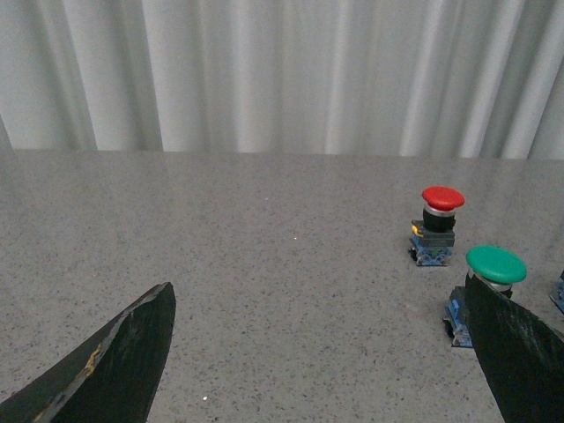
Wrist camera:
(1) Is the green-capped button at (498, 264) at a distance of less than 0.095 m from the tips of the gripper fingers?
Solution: no
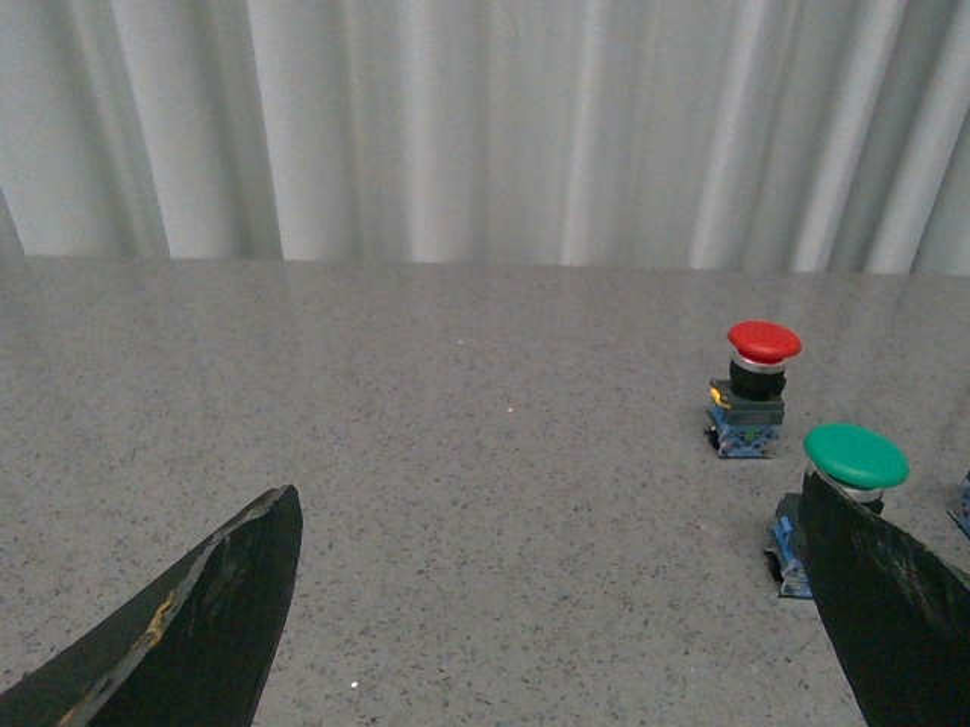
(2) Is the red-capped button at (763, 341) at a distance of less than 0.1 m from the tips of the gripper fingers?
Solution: no
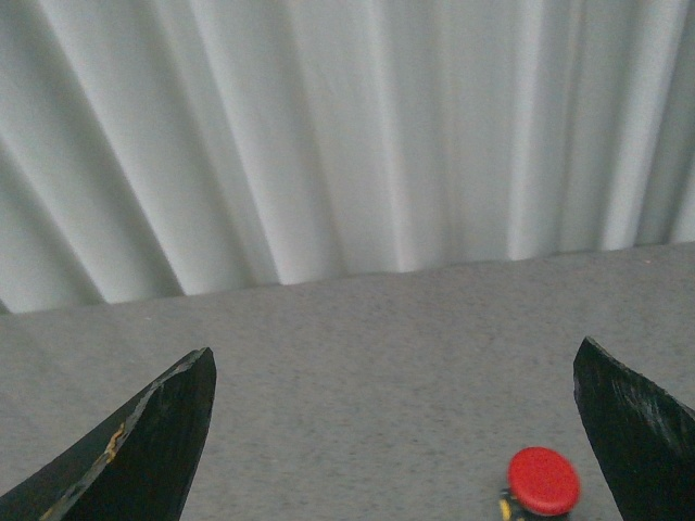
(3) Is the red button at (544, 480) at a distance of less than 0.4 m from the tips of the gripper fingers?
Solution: yes
